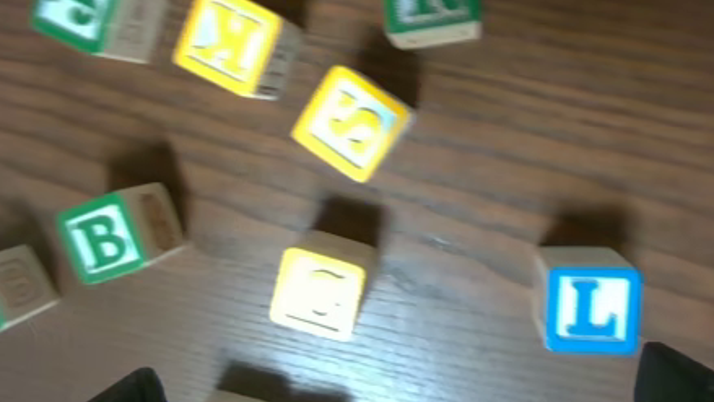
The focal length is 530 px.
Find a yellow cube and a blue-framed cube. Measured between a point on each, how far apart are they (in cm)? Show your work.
Yellow cube: at (352, 124), depth ≈ 17.9 cm
Blue-framed cube: at (591, 284), depth ≈ 17.7 cm
Offset across the image ≈ 9.7 cm
Depth offset = 17.9 - 17.7 = 0.2 cm
Distance = √(offset across the image² + depth offset²) = √(9.7² + 0.2²) = 9.7 cm
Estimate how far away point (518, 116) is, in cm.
20.1
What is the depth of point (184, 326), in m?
0.234
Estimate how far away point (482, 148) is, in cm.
20.5
